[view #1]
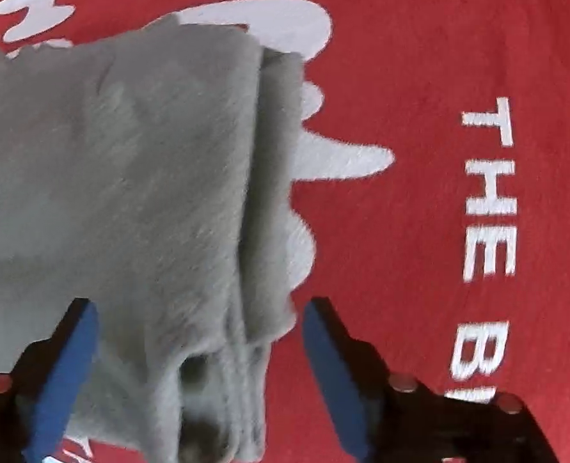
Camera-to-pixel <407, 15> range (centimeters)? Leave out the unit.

21.9

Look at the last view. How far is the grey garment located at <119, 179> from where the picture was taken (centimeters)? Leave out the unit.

17.6

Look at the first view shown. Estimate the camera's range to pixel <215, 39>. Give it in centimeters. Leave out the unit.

19.4

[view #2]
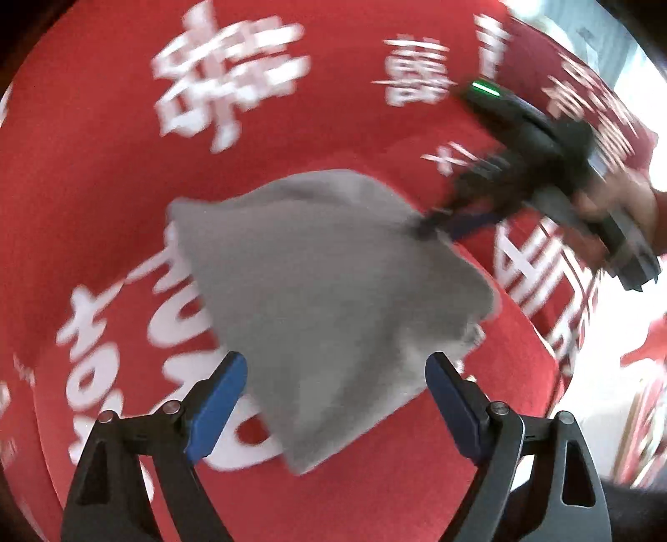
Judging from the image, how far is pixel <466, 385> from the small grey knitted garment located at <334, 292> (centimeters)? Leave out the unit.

17.5

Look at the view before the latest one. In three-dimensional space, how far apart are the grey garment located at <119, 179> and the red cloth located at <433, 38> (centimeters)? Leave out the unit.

20.4

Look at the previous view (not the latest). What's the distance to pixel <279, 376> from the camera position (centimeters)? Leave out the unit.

21.5

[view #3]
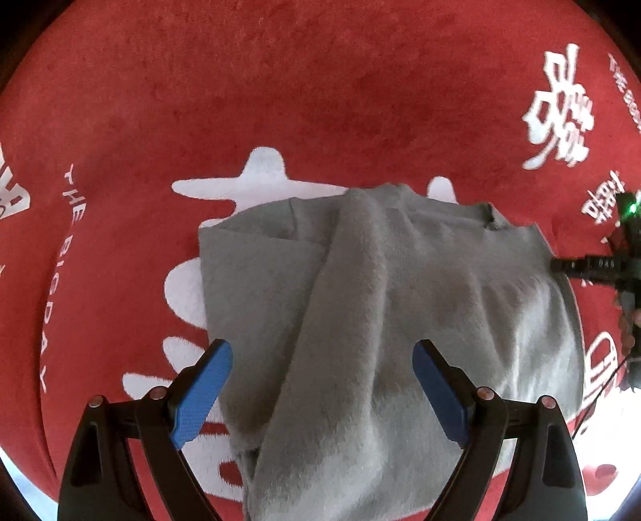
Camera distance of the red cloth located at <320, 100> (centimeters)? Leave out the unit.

16.2

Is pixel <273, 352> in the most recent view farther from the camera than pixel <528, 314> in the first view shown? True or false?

False

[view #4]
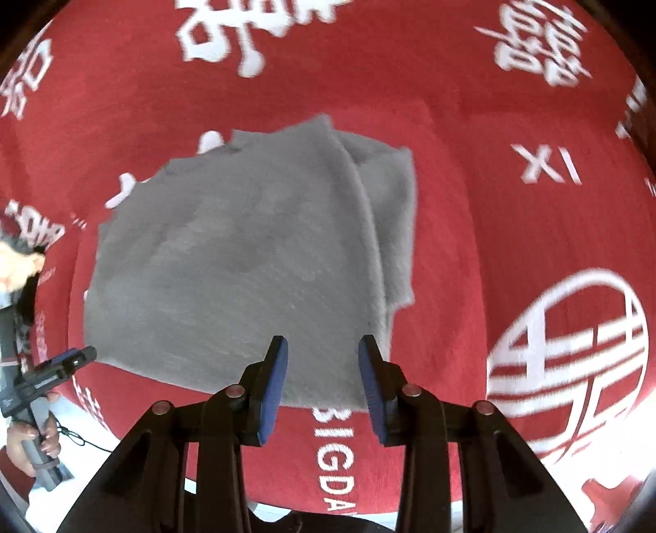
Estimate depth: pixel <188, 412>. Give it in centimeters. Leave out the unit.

7.1

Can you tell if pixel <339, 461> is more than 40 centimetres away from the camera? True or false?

False

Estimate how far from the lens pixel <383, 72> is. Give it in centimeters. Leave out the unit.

20.2

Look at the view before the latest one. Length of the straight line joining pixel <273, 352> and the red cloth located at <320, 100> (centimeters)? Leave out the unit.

19.1

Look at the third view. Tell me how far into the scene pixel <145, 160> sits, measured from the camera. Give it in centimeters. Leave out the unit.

18.3

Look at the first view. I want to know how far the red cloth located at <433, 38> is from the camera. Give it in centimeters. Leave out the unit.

21.5

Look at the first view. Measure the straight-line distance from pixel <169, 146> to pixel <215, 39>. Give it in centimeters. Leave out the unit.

6.9

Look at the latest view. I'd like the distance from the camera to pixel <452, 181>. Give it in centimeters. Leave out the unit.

22.9

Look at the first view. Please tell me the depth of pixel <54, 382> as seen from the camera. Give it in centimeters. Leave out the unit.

7.5

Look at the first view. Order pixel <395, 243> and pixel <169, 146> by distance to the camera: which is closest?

pixel <169, 146>

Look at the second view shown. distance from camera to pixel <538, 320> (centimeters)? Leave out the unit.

26.4

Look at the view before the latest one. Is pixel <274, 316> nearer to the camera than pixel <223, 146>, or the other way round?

pixel <274, 316>

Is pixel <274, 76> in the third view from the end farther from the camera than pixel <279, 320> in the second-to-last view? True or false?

True

